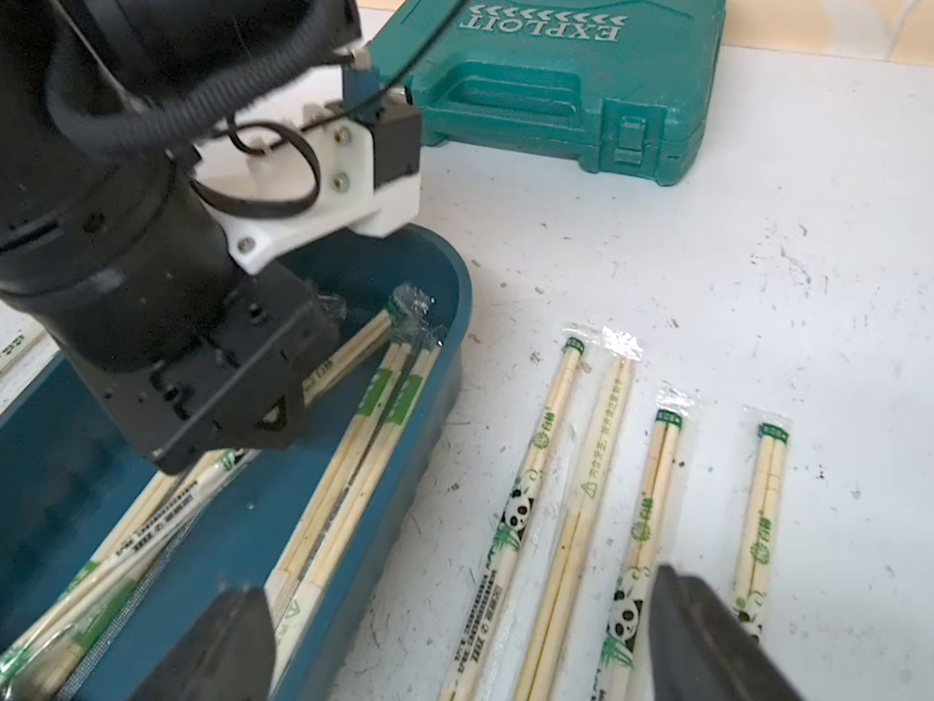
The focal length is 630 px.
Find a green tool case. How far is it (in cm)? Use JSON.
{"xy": [575, 62], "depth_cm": 42.4}
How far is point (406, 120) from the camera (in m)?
0.240
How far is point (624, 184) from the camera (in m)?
0.418
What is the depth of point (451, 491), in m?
0.290
